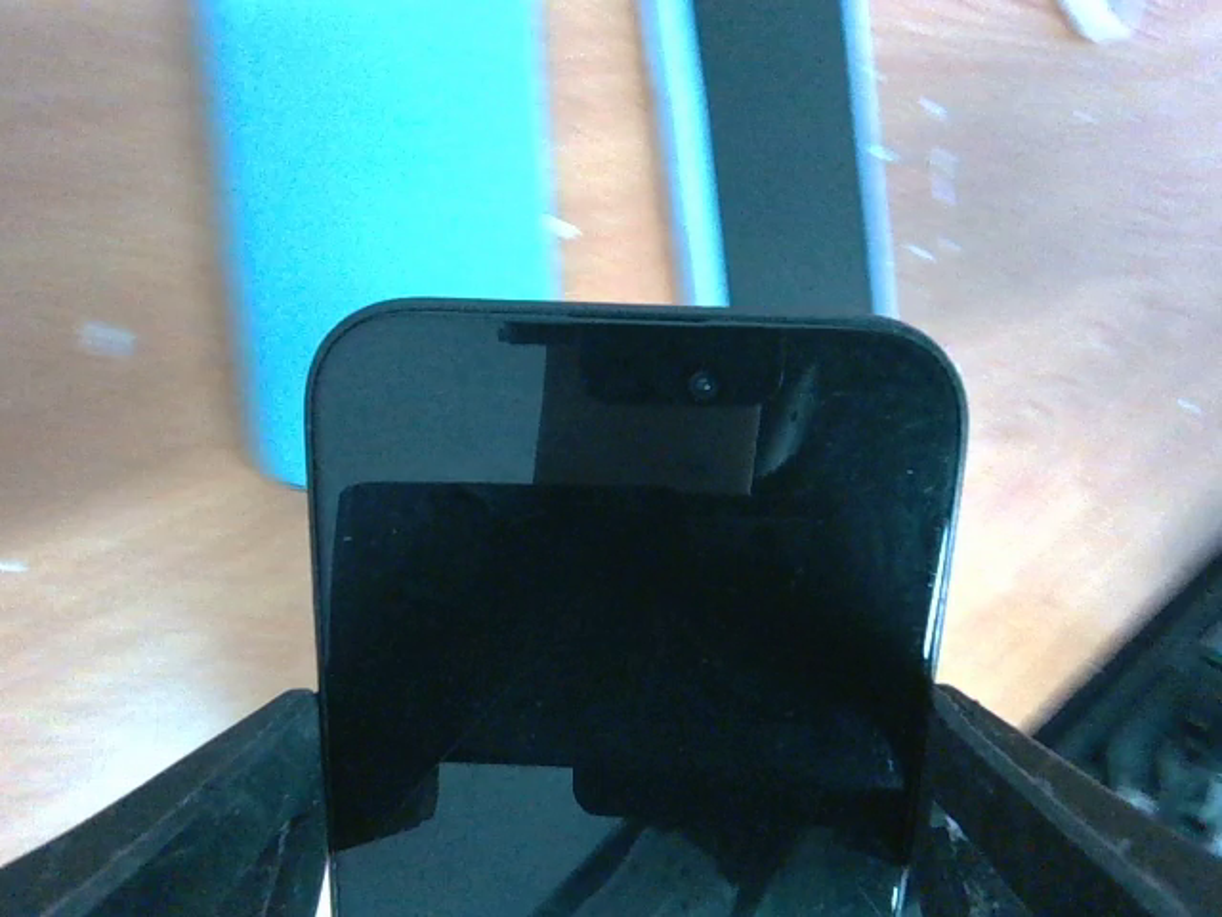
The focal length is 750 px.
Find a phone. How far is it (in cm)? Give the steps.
Location: (634, 545)
Edges: (316, 608), (940, 608)
Span in the image = 940 − 316 = 624 px
Physical span ≈ 6.9 cm
Depth = focal length × physical span ÷ span in the image = 750 × 6.9 ÷ 624 = 8.3 cm
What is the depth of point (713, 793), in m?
0.09
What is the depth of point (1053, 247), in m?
0.33
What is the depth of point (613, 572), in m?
0.08
